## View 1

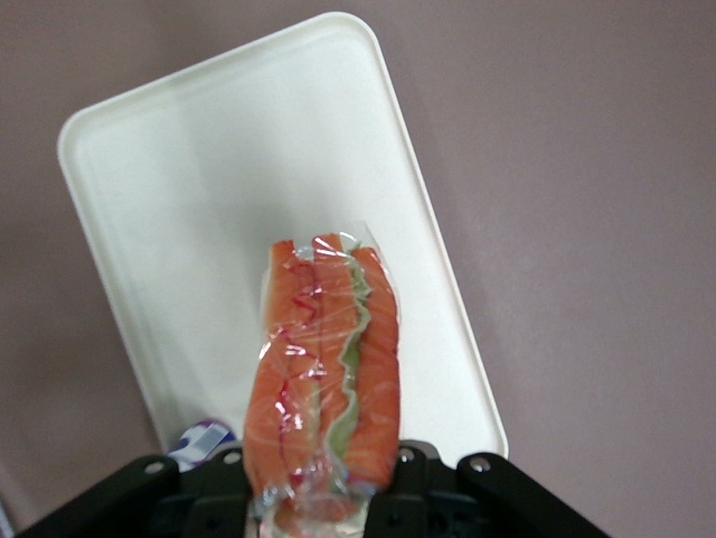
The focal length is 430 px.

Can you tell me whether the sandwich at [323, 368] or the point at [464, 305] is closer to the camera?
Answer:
sandwich at [323, 368]
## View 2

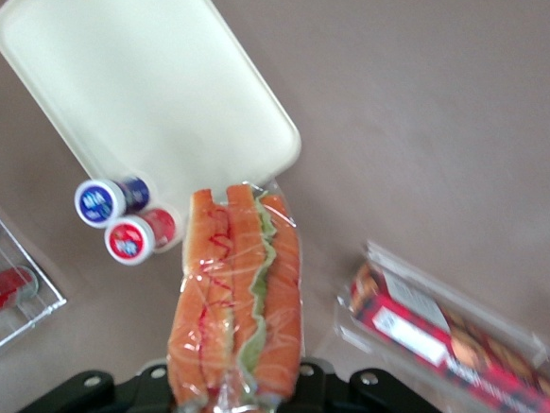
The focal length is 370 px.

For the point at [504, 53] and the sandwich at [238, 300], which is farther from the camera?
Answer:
point at [504, 53]
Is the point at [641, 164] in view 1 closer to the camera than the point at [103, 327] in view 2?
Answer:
yes
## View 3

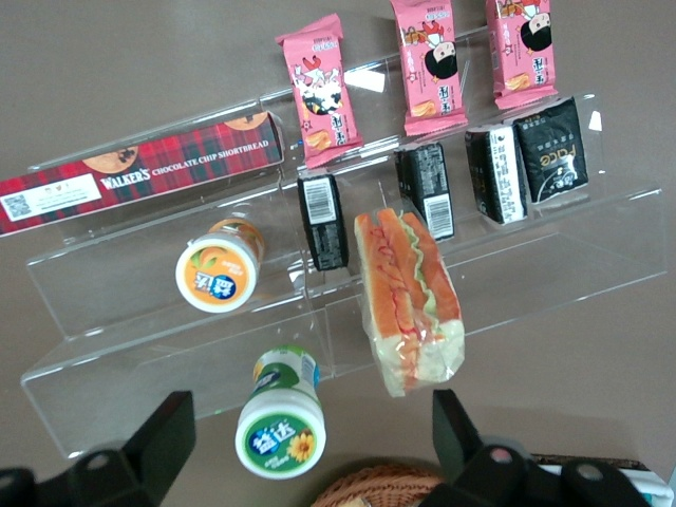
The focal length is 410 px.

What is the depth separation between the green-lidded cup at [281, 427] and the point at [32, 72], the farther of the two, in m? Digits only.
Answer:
0.148
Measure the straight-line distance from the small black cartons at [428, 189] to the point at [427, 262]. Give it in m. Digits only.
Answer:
0.079
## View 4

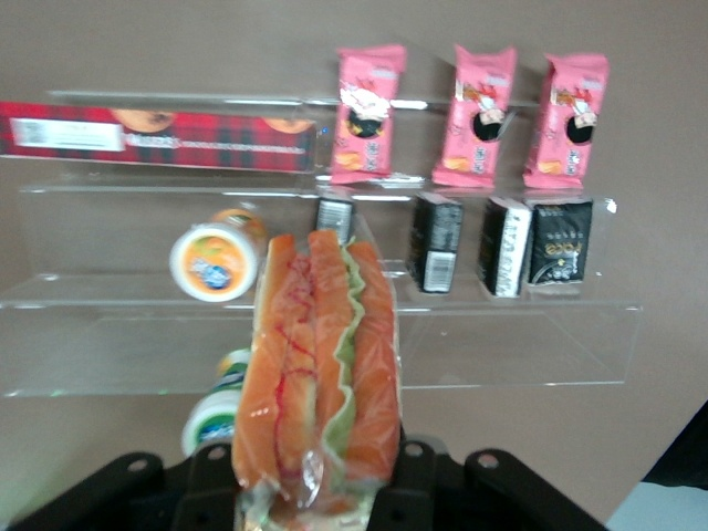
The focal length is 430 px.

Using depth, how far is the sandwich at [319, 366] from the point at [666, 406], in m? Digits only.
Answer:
0.631
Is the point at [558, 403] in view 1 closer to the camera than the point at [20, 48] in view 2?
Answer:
yes
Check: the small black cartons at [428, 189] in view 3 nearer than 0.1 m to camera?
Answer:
no
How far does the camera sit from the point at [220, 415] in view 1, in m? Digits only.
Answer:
0.359
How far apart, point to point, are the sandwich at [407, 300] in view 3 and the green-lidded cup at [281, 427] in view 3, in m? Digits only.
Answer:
0.109
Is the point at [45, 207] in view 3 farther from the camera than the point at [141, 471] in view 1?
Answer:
yes
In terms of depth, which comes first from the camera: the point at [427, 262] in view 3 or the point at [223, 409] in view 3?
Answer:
point at [427, 262] in view 3
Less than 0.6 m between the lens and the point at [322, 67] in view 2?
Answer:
yes
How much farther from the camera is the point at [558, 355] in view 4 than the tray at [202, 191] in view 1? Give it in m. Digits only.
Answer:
0.176
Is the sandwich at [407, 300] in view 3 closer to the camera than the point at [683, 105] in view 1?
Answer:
yes
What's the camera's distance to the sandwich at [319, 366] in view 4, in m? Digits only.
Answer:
0.127
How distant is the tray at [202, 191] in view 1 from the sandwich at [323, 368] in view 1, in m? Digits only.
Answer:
0.273
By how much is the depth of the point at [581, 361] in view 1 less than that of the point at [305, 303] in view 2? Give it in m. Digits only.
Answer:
0.149
